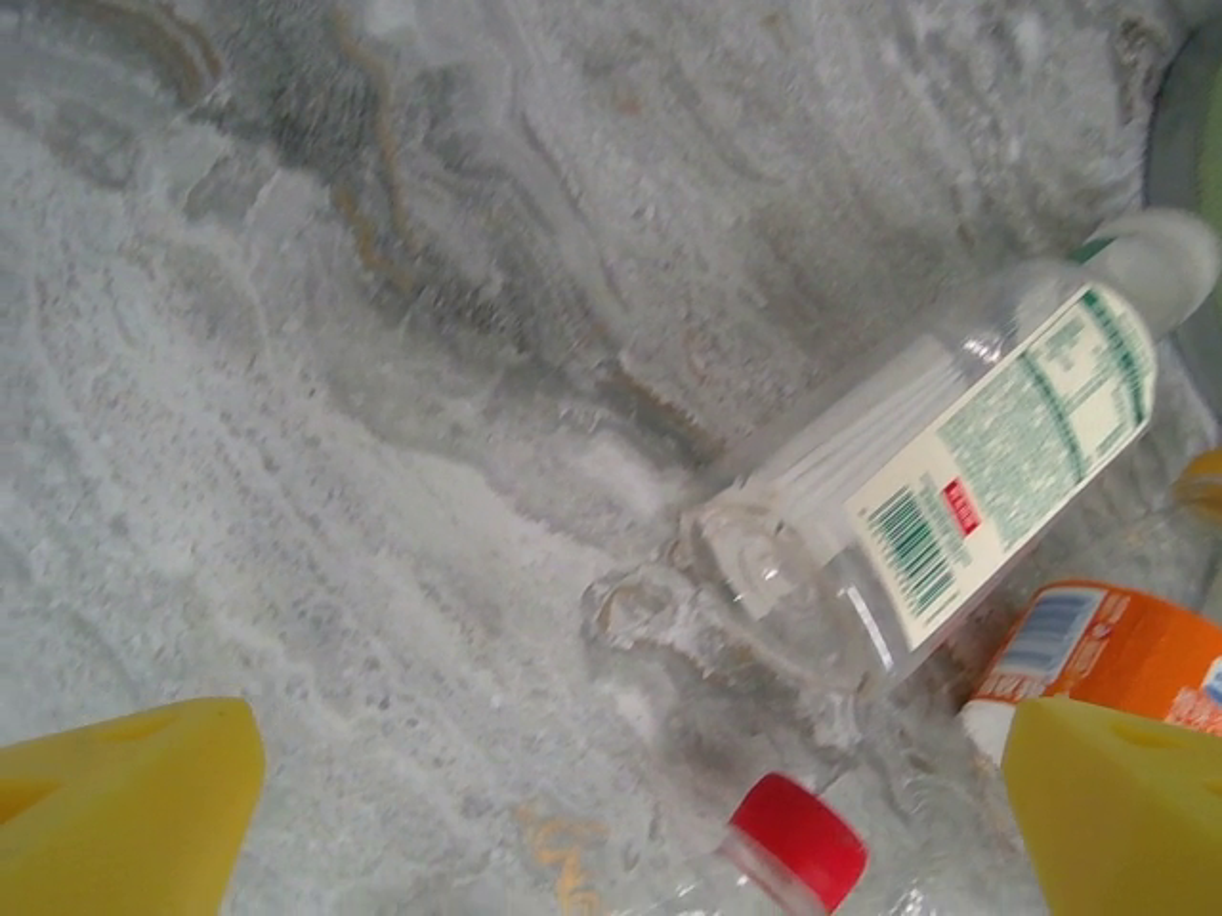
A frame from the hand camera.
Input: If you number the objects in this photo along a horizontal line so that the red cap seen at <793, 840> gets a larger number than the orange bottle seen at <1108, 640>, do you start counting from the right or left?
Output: right
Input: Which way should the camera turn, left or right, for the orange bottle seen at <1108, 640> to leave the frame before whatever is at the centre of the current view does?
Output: left
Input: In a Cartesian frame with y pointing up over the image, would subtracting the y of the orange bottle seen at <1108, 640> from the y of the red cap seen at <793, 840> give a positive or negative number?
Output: negative
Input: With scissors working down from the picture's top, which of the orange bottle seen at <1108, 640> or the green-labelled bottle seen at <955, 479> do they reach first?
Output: the green-labelled bottle
